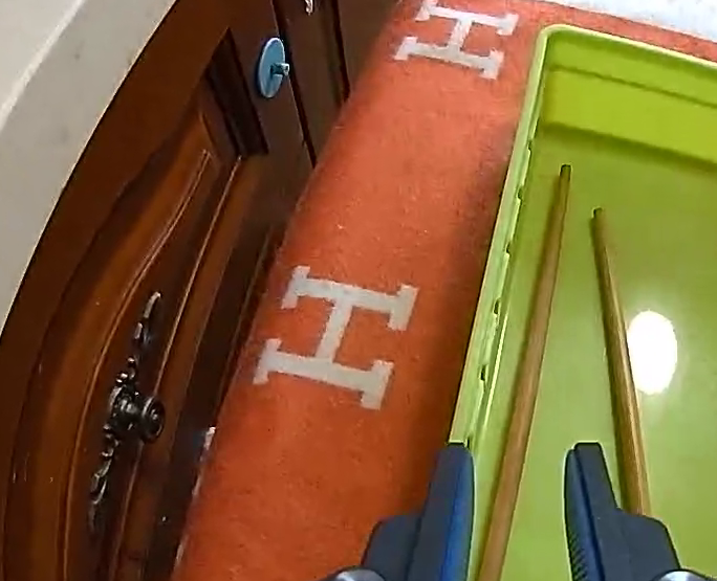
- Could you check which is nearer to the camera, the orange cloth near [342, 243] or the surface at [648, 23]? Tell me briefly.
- The orange cloth near [342, 243].
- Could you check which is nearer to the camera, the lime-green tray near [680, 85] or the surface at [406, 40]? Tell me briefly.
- The lime-green tray near [680, 85].
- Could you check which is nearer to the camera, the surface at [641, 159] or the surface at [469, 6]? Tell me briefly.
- The surface at [641, 159].
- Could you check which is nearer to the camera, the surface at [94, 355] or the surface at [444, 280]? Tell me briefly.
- The surface at [444, 280].
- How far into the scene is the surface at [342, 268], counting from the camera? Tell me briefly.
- I'd estimate 22.6 centimetres.
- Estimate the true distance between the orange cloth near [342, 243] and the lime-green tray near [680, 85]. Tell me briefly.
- It comes to 13.8 centimetres.
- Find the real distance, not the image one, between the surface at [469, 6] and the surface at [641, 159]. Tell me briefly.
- Best guess: 11.3 centimetres.
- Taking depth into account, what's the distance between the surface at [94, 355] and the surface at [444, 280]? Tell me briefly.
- ~15.2 centimetres
